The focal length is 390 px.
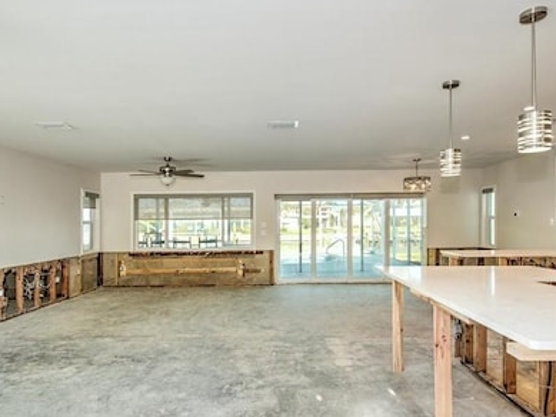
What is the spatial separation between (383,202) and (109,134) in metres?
6.10

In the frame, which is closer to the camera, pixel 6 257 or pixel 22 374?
pixel 22 374

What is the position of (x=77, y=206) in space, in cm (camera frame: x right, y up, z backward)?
(-419, 3, -817)

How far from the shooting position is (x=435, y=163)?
318 inches

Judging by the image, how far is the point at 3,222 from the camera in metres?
5.92

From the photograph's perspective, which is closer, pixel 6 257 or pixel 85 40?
pixel 85 40

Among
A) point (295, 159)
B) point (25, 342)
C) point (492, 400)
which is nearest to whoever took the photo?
point (492, 400)

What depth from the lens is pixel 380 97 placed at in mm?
3820

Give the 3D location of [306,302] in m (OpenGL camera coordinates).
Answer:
(0.53, -1.72, -7.03)

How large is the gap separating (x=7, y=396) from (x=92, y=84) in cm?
274

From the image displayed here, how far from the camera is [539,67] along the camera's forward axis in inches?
120

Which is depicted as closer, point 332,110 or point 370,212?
point 332,110

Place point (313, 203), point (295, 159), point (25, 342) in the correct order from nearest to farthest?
point (25, 342) < point (295, 159) < point (313, 203)

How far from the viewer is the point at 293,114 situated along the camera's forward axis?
437 cm

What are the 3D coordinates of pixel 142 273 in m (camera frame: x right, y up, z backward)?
(-3.13, -1.52, -8.93)

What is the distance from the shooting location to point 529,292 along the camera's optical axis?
239cm

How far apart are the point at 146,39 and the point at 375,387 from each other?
3237 millimetres

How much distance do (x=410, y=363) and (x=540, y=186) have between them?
5003mm

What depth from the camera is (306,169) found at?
344 inches

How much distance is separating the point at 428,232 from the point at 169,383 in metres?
7.17

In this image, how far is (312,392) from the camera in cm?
324

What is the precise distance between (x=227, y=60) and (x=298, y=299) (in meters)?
5.26

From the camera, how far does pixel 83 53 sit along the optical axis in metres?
2.78
